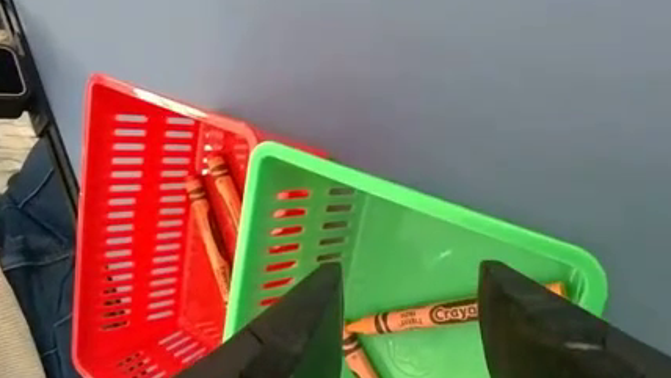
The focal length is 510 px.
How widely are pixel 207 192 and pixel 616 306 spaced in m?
0.199

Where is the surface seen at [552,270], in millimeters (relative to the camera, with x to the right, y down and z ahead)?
(73, 27, 165)

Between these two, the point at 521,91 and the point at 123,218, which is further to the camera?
the point at 123,218

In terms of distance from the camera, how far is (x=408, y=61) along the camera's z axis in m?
0.198

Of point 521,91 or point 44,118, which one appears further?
point 44,118

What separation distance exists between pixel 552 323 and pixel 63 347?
2.138ft

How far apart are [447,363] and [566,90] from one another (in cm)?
11.0

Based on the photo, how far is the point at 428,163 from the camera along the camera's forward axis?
197mm

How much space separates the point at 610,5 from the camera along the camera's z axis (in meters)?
0.151

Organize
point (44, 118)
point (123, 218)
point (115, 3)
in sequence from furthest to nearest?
1. point (44, 118)
2. point (115, 3)
3. point (123, 218)

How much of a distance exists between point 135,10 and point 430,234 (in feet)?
0.751

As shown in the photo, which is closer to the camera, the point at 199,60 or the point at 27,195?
the point at 199,60

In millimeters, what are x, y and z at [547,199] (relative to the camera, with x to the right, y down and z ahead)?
(72, 4, 169)

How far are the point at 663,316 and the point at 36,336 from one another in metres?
0.659

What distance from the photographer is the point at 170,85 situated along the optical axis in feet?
0.971

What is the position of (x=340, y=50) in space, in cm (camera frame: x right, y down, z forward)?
(0.3, -5.9, 21.8)

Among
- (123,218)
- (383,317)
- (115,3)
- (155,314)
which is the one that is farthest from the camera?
(115,3)

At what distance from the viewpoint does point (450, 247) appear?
0.191m

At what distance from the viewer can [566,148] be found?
16.3 centimetres

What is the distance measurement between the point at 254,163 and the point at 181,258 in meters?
0.144

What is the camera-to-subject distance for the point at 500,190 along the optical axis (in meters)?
0.179

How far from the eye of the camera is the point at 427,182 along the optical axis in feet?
0.649

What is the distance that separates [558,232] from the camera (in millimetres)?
167
